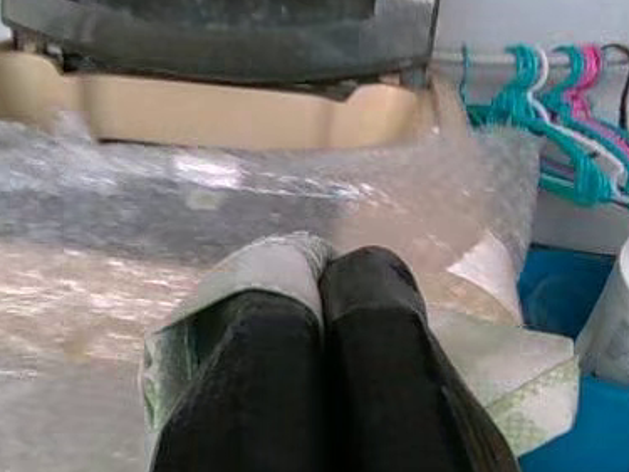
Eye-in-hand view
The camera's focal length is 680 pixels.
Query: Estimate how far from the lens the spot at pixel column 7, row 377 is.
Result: 12.9 in
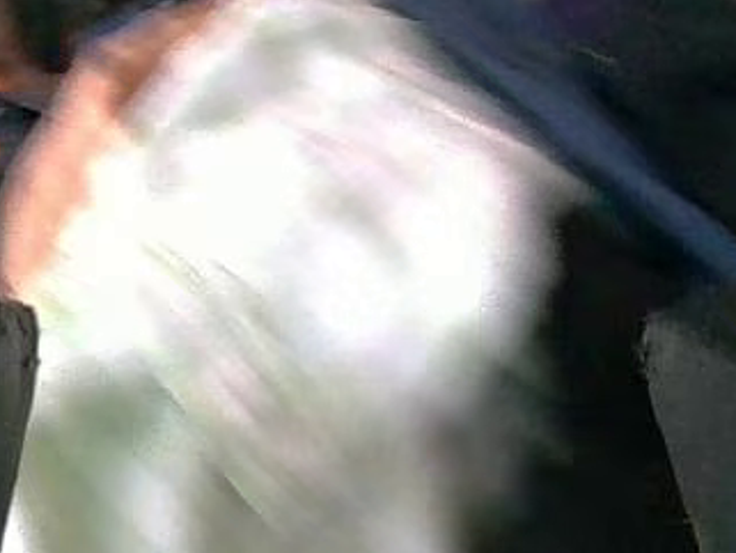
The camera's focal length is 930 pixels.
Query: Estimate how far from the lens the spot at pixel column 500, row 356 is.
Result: 9.0 in
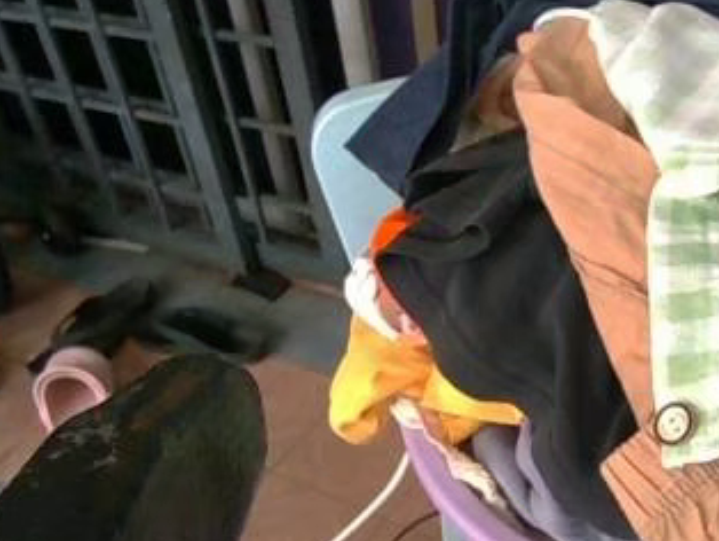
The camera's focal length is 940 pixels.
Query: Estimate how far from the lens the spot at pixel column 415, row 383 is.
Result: 16.3 in
